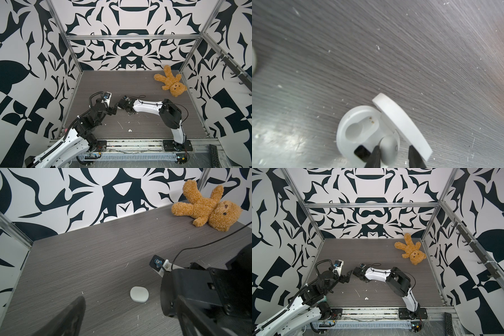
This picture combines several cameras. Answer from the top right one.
I need to point straight at the white charging case at <350, 123>. How much left/right, how much up/down?
(1) right by 3.3 centimetres, then up by 2.1 centimetres (2) left by 3.3 centimetres, then up by 2.1 centimetres (3) left by 3.3 centimetres, then down by 2.1 centimetres (4) right by 3.3 centimetres, then down by 2.1 centimetres
2
